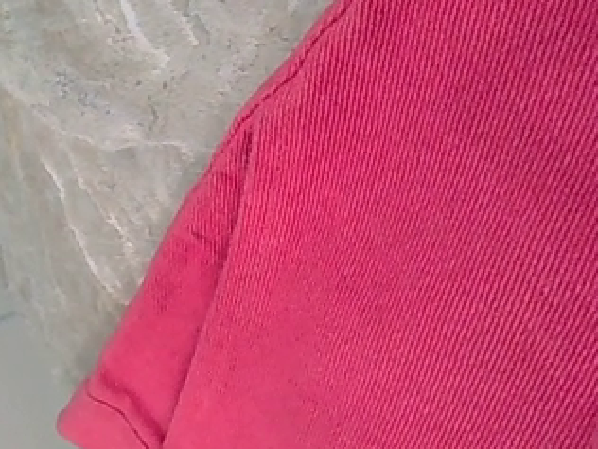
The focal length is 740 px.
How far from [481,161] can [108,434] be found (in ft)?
0.62

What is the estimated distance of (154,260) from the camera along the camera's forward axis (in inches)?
9.12

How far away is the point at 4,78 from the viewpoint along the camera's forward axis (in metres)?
0.26

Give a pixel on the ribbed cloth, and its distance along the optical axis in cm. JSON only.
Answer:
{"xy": [513, 203], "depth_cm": 15.6}

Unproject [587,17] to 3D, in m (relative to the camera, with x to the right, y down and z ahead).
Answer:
(0.052, -0.037, 0.133)

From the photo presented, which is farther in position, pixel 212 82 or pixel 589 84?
pixel 212 82

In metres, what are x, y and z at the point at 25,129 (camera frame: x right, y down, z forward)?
(-0.100, -0.035, 0.265)

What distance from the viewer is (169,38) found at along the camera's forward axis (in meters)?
0.20

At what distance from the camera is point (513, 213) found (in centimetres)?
15.6

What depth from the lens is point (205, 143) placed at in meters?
0.21

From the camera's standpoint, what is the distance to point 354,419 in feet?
0.68

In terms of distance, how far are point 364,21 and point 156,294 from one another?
120 mm

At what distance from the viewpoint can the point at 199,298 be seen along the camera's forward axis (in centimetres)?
23.1

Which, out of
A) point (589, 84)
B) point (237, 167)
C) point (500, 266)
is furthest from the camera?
point (237, 167)

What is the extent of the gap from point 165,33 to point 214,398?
116mm

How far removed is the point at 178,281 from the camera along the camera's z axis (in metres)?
0.23

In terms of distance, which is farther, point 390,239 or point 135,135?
point 135,135

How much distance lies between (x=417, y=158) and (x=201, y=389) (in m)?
0.12
